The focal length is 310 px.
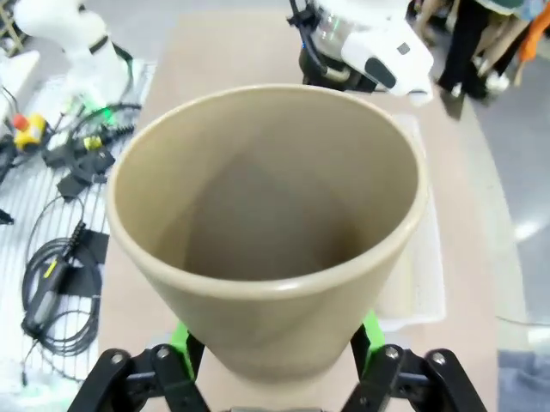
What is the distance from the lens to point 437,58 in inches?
76.58

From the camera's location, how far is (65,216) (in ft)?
1.864

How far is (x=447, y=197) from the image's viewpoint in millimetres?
469

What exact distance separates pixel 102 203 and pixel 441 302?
0.627m

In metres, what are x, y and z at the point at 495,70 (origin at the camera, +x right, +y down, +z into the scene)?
(1.633, -1.094, 1.754)

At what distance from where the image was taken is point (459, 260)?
0.428m

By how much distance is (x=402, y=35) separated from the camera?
22.8 cm

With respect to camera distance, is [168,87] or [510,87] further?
[510,87]

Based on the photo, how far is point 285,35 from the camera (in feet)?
2.003

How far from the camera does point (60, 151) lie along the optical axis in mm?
588

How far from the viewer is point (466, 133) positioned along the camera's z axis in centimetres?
165.2

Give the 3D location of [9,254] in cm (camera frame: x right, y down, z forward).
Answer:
(-61.4, 8.6, 52.5)

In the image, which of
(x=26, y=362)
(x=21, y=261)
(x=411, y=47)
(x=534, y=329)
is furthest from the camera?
(x=534, y=329)

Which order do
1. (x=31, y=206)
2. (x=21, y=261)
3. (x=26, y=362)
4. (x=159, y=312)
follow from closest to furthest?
(x=159, y=312)
(x=26, y=362)
(x=21, y=261)
(x=31, y=206)

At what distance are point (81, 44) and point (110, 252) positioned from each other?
456 mm

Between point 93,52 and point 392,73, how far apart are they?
2.034ft

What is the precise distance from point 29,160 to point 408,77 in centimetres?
83.7

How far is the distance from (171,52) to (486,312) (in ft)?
2.504

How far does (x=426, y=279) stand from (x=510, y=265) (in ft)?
4.642

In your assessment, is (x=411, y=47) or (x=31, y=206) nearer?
(x=411, y=47)

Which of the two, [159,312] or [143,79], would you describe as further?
[143,79]

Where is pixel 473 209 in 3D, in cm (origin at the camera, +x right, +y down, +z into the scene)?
(33.7, -1.3, 46.4)

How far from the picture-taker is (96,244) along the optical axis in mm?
539
